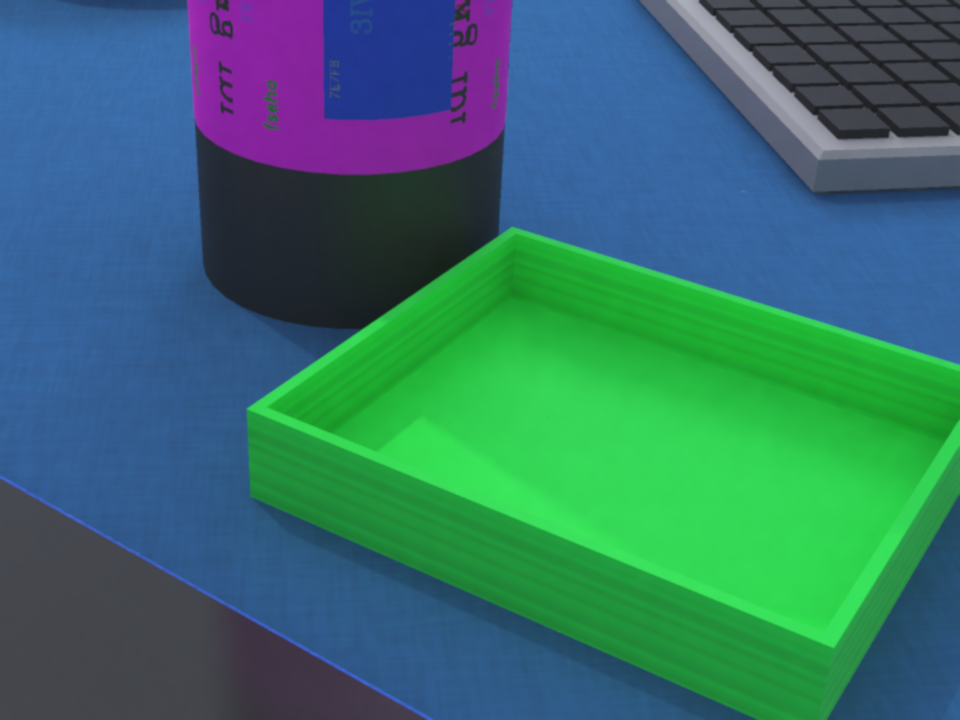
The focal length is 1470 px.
How far does the camera sit from the tray at (632, 463) (m)? Format: JSON

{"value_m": 0.303}

Compare the depth of point (829, 309) and point (689, 699). Which is farther? Format: JSON

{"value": "point (829, 309)"}

is point (558, 495) nearer to camera compared to point (206, 190)
Format: JSON

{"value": true}

Depth estimate for point (589, 469), please. [m] Format: JSON

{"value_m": 0.301}

